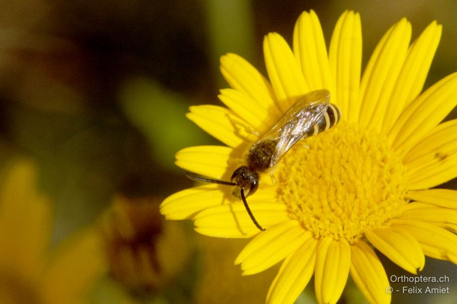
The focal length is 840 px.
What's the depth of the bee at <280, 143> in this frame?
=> Looks like 6.4 cm.
